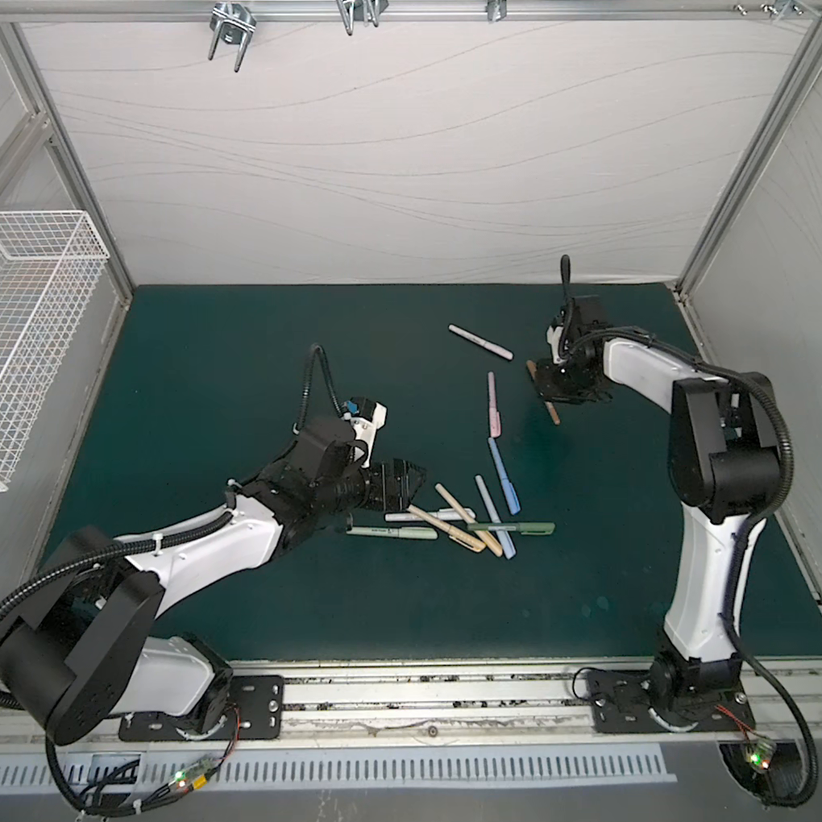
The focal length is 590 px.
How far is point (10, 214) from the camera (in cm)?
77.3
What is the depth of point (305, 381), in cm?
68.2
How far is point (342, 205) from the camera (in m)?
1.115
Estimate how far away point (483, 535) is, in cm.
89.6
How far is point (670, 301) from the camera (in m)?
1.247
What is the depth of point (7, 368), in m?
0.607
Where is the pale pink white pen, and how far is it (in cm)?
(479, 341), 115.3 cm
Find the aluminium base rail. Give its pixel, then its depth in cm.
(505, 703), 77.0 cm
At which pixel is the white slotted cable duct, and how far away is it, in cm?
(286, 768), 71.7 cm
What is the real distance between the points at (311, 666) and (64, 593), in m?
0.457
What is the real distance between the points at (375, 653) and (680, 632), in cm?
38.3
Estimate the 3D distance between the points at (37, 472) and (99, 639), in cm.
63.2
